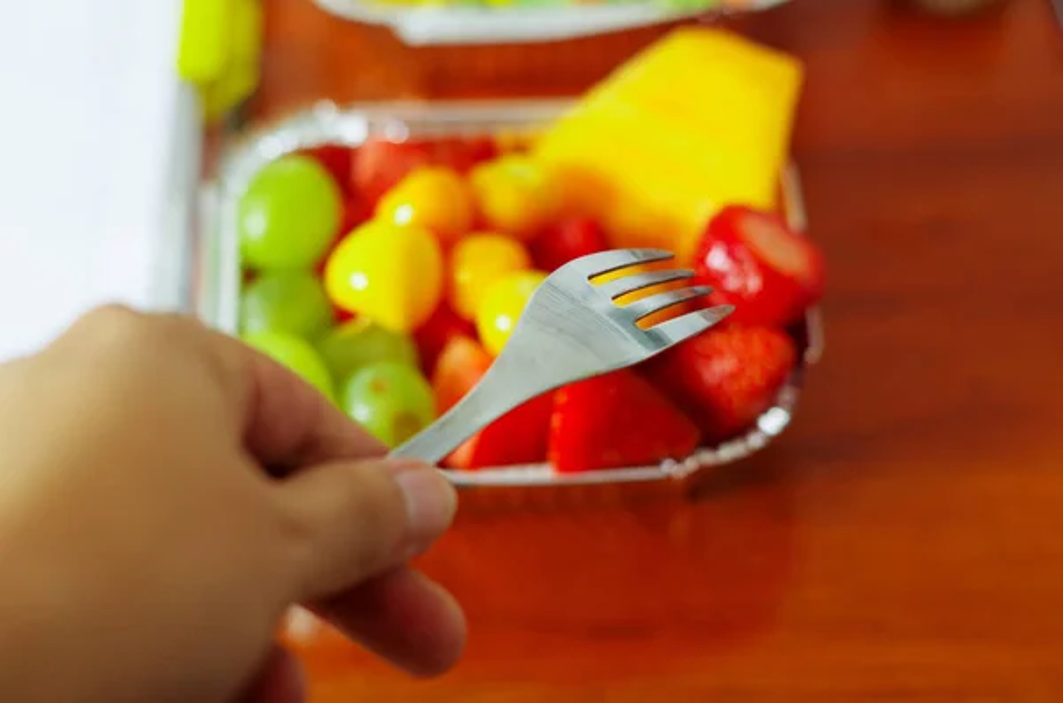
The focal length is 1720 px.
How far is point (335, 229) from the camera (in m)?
0.50
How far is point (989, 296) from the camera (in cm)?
50.5
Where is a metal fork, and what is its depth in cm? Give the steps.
Pixel: (569, 342)
Edge pixels: (392, 452), (690, 271)
Size in the image = √((690 − 392)² + (452 − 271)²) = 349 px
Physical size ≈ 7.6 cm
Depth = focal length × physical size ÷ size in the image = 1720 × 7.6 ÷ 349 = 37.5 cm
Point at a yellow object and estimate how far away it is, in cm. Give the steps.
Pixel: (679, 139)
Edge pixels: (569, 199), (799, 68)
Size in the image = √((799 − 569)² + (199 − 68)²) = 265 px
Physical size ≈ 8.0 cm
Depth = focal length × physical size ÷ size in the image = 1720 × 8.0 ÷ 265 = 51.9 cm
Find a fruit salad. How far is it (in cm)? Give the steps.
Pixel: (479, 254)
Edge pixels: (245, 270), (819, 291)
Size in the image = √((819 − 245)² + (291 − 270)²) = 574 px
Physical size ≈ 16.1 cm
Depth = focal length × physical size ÷ size in the image = 1720 × 16.1 ÷ 574 = 48.2 cm
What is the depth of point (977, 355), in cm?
49.1
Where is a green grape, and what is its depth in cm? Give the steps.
Pixel: (289, 215)
Edge pixels: (261, 268), (316, 162)
Size in the image = √((316 − 261)² + (268 − 162)²) = 119 px
Physical size ≈ 3.4 cm
Depth = focal length × physical size ÷ size in the image = 1720 × 3.4 ÷ 119 = 49.1 cm
